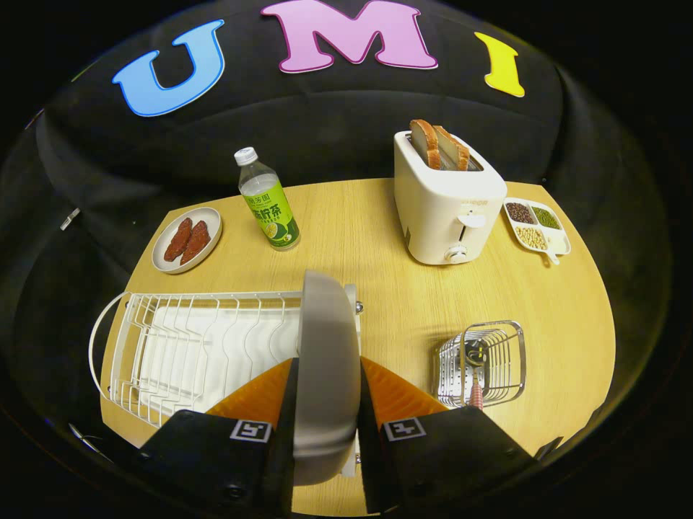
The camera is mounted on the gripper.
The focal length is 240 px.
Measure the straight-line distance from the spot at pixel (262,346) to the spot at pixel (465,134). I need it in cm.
69.3
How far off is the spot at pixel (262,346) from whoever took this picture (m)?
0.284
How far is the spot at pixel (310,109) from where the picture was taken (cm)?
40.9
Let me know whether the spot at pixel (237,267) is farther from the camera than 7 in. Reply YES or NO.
YES
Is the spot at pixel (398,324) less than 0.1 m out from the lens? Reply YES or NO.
NO
